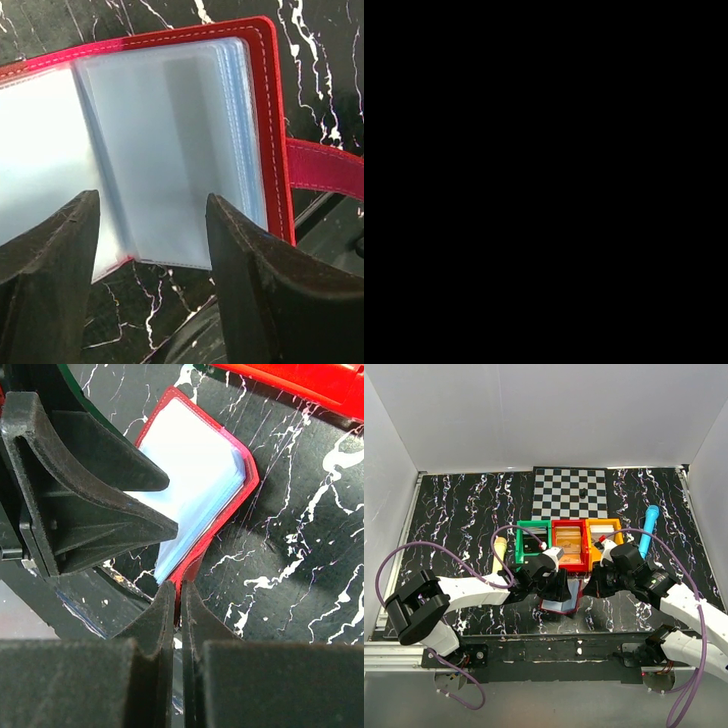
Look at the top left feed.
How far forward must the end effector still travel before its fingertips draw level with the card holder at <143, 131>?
roughly 25 millimetres

